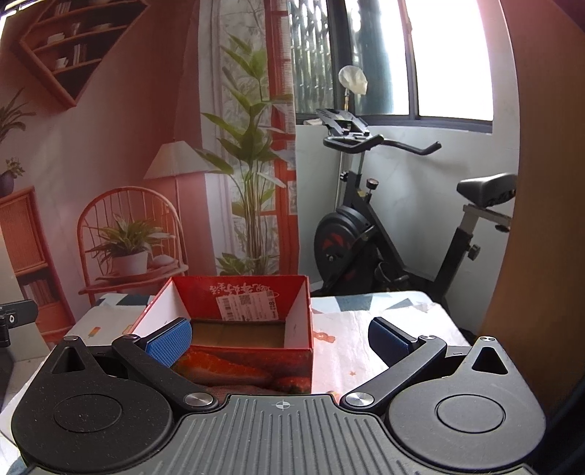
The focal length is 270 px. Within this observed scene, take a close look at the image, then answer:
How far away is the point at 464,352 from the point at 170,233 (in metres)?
1.025

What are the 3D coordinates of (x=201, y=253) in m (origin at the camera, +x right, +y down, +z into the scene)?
(-0.308, -0.007, 1.061)

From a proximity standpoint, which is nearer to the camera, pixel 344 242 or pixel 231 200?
pixel 231 200

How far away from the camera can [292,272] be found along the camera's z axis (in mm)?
1279

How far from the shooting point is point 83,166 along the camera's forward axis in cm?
73.4

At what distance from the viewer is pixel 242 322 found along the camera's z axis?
61.9 cm

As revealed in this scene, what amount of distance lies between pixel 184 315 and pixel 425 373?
0.609m

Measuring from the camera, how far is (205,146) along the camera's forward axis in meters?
0.922

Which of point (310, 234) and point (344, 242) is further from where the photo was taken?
point (310, 234)

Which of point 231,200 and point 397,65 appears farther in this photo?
point 397,65

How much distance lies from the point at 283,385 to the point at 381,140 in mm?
760

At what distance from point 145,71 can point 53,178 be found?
0.496 meters

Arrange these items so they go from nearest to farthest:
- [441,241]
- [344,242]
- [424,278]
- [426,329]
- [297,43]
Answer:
[426,329]
[424,278]
[441,241]
[344,242]
[297,43]

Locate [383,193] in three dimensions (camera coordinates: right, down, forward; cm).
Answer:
(57.1, -34.1, 139.3)

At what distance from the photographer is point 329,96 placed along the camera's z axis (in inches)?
64.44

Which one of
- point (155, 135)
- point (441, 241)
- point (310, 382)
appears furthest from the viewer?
point (441, 241)

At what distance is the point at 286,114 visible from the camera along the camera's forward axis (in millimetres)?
1013

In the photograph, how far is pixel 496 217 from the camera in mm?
637

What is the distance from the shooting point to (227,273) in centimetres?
113.6

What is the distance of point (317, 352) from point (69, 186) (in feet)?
3.107

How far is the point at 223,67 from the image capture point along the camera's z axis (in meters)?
0.834

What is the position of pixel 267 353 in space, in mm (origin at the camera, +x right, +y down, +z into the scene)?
(-17, 140, 372)

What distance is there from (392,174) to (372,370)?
1133mm
